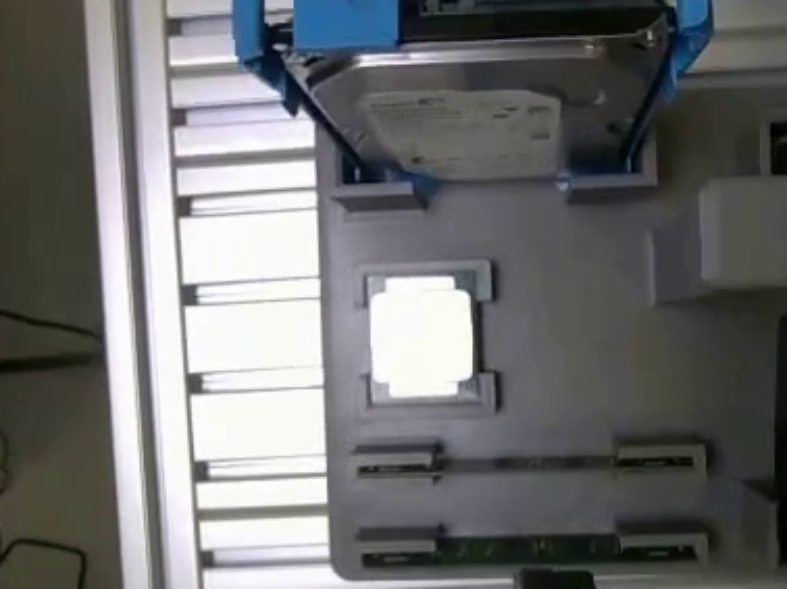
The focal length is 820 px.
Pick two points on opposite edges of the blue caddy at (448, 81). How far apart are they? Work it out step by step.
Actual span ≈ 11.1 cm
Edges: (273, 87), (679, 74)
Span in pixels = √((679 − 273)² + (87 − 74)²) = 406 px
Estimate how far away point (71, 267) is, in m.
1.191
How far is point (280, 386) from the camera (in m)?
0.367
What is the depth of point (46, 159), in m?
1.187
